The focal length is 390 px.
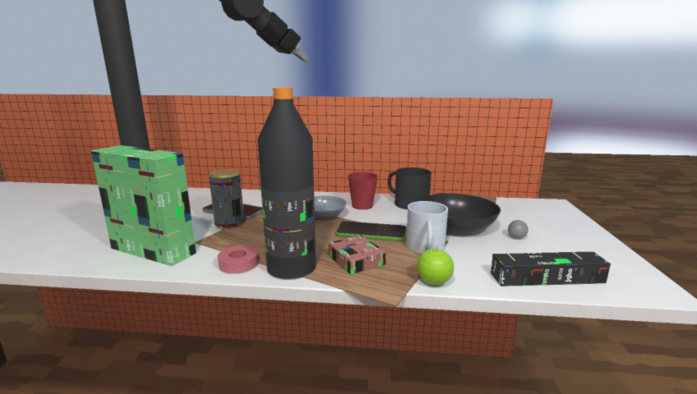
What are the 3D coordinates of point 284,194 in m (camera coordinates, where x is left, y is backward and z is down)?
(0.100, -0.620, -0.005)

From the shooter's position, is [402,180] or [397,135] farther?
[397,135]

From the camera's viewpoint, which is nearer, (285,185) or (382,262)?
(285,185)

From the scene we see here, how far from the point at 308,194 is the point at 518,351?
1.317 metres

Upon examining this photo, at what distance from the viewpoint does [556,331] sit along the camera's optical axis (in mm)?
1669

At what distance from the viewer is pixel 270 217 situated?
640 mm

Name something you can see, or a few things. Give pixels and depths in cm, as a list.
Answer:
- mug [426, 226]: 73.8 cm
- box [357, 254]: 69.6 cm

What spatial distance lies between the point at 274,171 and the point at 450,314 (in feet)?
3.644

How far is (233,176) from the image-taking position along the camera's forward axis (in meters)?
0.844

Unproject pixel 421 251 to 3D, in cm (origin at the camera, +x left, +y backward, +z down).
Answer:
(-14.0, -75.7, 10.5)

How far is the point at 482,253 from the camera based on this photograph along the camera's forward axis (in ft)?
2.519

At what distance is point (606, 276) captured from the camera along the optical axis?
656 mm

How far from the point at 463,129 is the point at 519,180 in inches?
10.17

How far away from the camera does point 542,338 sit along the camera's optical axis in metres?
1.624

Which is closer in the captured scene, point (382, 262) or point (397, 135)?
point (382, 262)

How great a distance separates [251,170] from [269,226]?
771 millimetres

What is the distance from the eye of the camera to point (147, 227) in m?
0.713

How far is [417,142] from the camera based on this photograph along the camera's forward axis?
128.9cm
